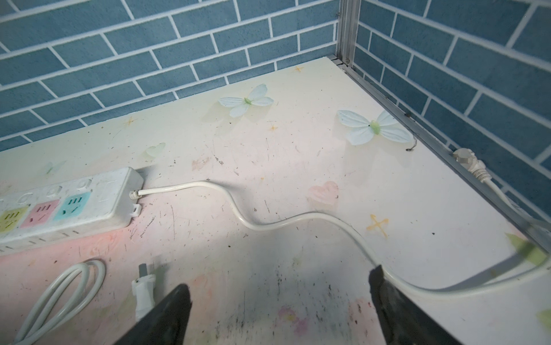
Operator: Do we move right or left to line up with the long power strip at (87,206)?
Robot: left
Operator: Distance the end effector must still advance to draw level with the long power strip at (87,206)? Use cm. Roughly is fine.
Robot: 14 centimeters
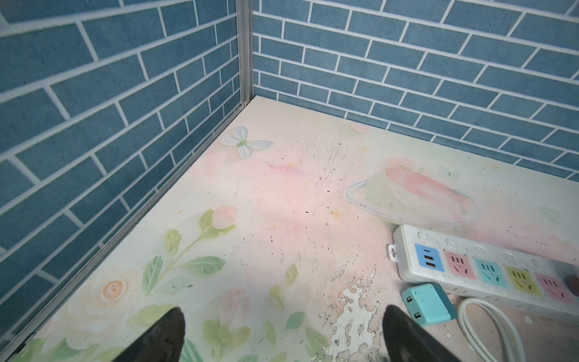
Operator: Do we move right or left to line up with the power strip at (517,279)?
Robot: right
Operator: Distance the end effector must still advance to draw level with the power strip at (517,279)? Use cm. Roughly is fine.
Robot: 14 centimeters
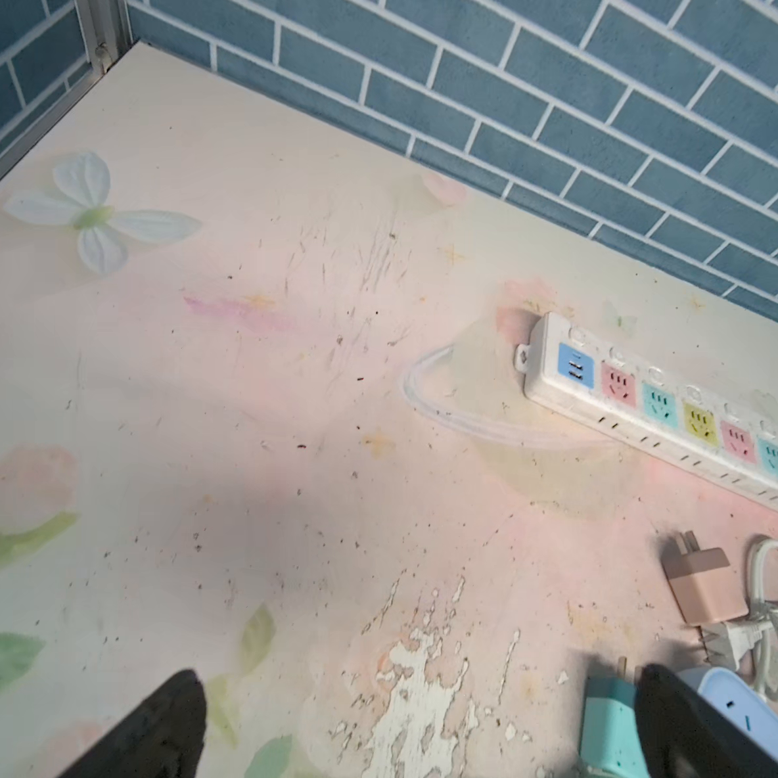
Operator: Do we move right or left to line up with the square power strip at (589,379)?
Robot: right
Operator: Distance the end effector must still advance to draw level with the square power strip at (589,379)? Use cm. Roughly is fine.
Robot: 28 centimeters
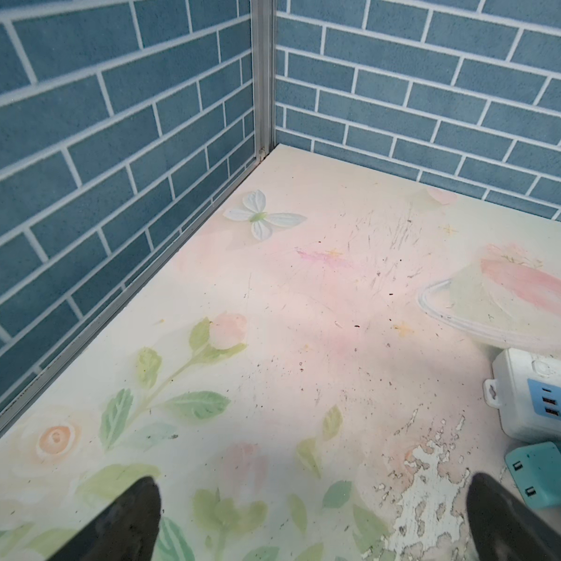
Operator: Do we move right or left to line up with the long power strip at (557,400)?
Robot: right
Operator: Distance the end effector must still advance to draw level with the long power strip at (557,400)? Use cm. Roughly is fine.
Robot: 16 centimeters
